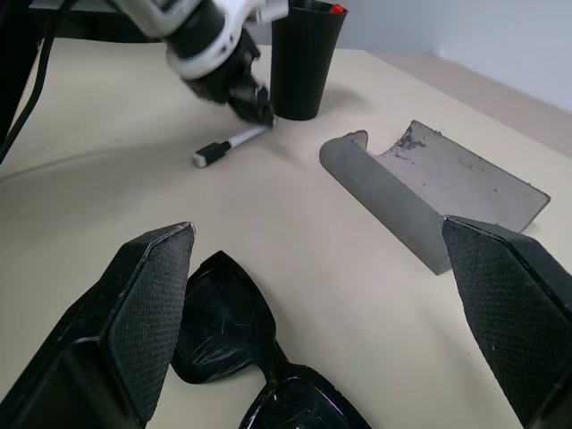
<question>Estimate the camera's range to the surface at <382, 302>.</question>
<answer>22.3 cm</answer>
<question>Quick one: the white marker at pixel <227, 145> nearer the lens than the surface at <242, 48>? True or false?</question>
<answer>false</answer>
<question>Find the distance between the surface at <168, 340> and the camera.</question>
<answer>7.9 cm</answer>
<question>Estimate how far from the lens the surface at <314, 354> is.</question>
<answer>19.1 cm</answer>
